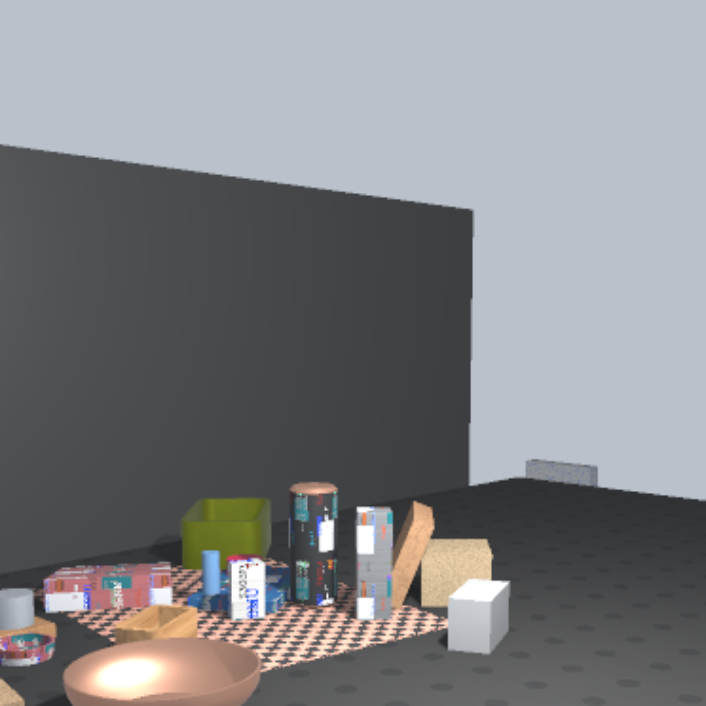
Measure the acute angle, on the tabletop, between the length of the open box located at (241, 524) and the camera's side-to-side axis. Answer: 90 deg
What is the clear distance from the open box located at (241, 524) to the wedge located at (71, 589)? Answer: 1.5 cm
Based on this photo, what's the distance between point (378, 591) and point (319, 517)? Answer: 10.5 cm
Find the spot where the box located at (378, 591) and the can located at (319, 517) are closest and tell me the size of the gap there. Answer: 3.4 cm
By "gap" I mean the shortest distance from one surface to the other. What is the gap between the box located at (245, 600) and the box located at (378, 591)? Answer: 9.8 cm
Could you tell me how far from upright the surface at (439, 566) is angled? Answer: 0 deg
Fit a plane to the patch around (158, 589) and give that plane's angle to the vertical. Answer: 0 deg
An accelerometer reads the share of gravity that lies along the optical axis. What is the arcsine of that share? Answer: 2 deg
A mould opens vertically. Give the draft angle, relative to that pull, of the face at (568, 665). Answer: 90 deg
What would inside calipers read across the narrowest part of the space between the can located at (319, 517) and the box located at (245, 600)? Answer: 4.1 cm
